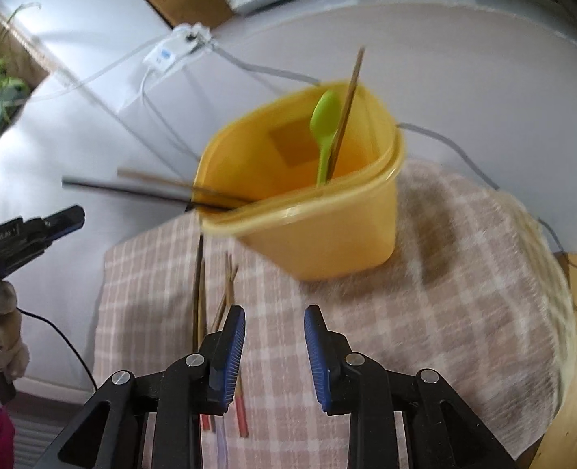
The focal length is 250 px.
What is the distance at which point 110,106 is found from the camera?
384 mm

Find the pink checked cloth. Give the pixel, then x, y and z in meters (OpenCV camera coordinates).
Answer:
(442, 303), at (0.136, 0.058, 0.182)

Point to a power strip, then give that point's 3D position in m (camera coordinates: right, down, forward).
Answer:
(170, 54), at (-0.212, -0.341, 0.335)

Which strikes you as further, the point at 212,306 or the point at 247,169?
the point at 212,306

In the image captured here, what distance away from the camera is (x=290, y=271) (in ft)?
0.726

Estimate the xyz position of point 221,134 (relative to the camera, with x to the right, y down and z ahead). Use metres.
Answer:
(-0.056, -0.086, 0.194)

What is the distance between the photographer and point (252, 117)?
0.628ft

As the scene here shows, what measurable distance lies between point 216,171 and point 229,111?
0.223 m

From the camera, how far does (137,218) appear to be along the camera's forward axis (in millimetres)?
502

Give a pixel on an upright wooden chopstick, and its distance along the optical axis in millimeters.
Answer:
[351, 96], 159 millimeters

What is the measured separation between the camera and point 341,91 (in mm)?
164

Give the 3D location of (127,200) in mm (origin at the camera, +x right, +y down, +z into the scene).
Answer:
(-361, -82, 474)

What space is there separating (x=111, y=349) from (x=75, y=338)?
16.9 cm

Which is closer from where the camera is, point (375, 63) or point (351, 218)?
point (351, 218)

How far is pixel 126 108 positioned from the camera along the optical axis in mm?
382

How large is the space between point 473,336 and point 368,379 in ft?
0.535

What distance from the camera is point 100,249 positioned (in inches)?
16.70

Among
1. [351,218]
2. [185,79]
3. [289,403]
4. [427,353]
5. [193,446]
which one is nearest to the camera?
[193,446]

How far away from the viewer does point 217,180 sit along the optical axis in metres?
0.190

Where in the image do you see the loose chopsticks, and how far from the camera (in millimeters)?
(200, 295), 289 millimeters

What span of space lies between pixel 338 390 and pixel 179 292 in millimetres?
296

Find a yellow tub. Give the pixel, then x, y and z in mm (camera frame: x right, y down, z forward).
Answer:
(320, 238), at (21, 3, 162)

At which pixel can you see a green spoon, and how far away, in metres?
(326, 117), 0.166 metres
